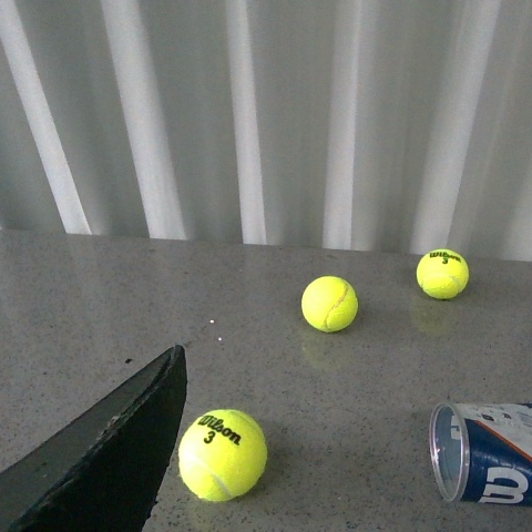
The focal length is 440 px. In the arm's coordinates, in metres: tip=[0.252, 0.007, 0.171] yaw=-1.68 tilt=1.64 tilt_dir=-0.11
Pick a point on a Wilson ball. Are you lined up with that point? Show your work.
Wilson ball: pixel (223, 453)
Spot straight below the gripper: below the picture
Gap right in the picture: about -0.075 m
Gap up in the picture: about 0.146 m
Picture right, in the arm's axes = (cos(yaw), sin(yaw)) = (cos(-1.68), sin(-1.68)) = (-0.109, -0.994)
Picture up, in the arm's axes = (-sin(yaw), cos(yaw)) = (0.994, -0.109)
Move = gap right * picture right + gap up * picture up = -0.075 * (-0.109, -0.994) + 0.146 * (0.994, -0.109) = (0.153, 0.059) m
Goal = tip + move = (0.252, 0.007) + (0.153, 0.059) = (0.405, 0.066) m
Length of the move = sqrt(0.153^2 + 0.059^2) = 0.164 m
Lined up (within 0.02 m)? 0.164 >= 0.02, so no
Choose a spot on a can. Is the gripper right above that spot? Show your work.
Can: pixel (507, 452)
Spot straight below the gripper: below the picture
Gap right in the picture: about 0.126 m
Gap up in the picture: about 0.139 m
Picture right, in the arm's axes = (cos(yaw), sin(yaw)) = (cos(-1.68), sin(-1.68)) = (-0.109, -0.994)
Picture up, in the arm's axes = (-sin(yaw), cos(yaw)) = (0.994, -0.109)
Move = gap right * picture right + gap up * picture up = 0.126 * (-0.109, -0.994) + 0.139 * (0.994, -0.109) = (0.124, -0.140) m
Goal = tip + move = (0.252, 0.007) + (0.124, -0.140) = (0.376, -0.133) m
Length of the move = sqrt(0.124^2 + (-0.140)^2) = 0.187 m
Lined up (within 0.02 m)? 0.187 >= 0.02, so no
